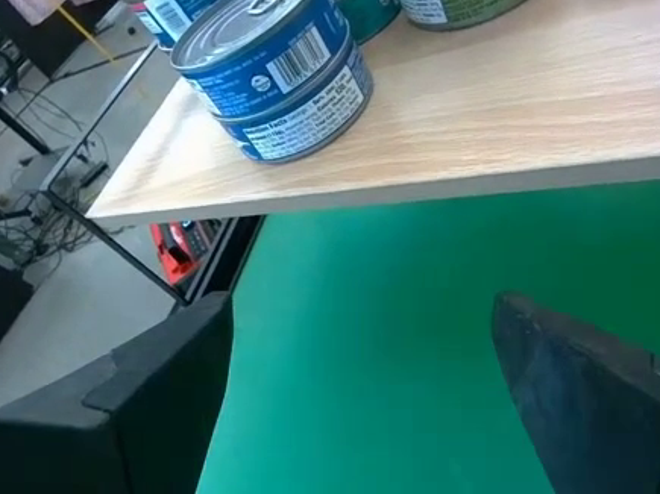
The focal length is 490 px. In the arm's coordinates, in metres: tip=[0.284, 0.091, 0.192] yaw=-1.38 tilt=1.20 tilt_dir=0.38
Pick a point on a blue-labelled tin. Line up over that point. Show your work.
Blue-labelled tin: at (272, 58)
Where the gripper would land: below the picture
Gap right in the picture ≈ -0.031 m
Gap up in the picture ≈ 0.137 m
Picture right, in the arm's axes = (cos(yaw), sin(yaw)) = (cos(-1.38), sin(-1.38)) = (0.190, -0.982)
Picture up, in the arm's axes = (-sin(yaw), cos(yaw)) = (0.982, 0.190)
Move = gap right × picture right + gap up × picture up = -0.031 × (0.190, -0.982) + 0.137 × (0.982, 0.190) = (0.129, 0.056) m
Target = tip + move = (0.284, 0.091) + (0.129, 0.056) = (0.413, 0.147) m
Length of the move = √(0.129² + 0.056²) = 0.141 m
Lined up to begin with (within 0.02 m)? 0.141 ≥ 0.02, so no
